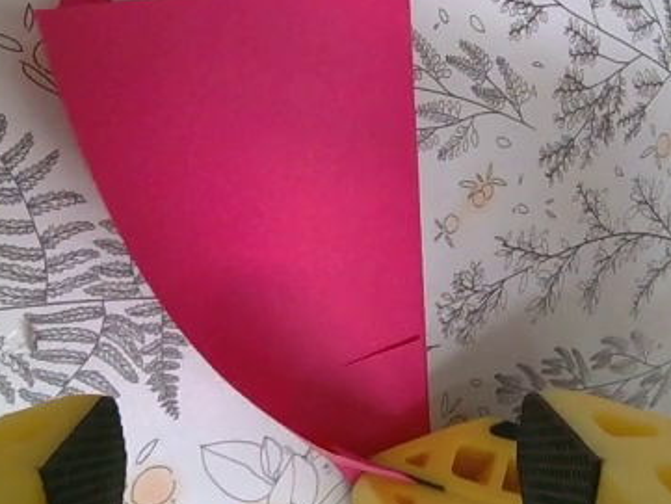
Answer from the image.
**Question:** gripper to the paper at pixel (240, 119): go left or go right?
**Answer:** left

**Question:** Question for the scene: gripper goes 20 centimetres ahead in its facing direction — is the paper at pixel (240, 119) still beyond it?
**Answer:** no

